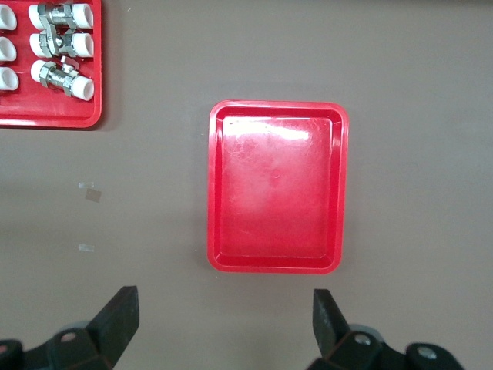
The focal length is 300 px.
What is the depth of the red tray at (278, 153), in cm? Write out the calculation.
Actual span ≈ 32.8 cm
Edges: (275, 272), (279, 101)
Apparent span = √((279 - 275)² + (272 - 101)²) = 171 px
Depth = focal length · actual span / apparent span = 300 · 32.8 / 171 = 57.5 cm
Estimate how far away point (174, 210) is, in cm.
61.0
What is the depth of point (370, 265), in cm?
61.6
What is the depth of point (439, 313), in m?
0.625
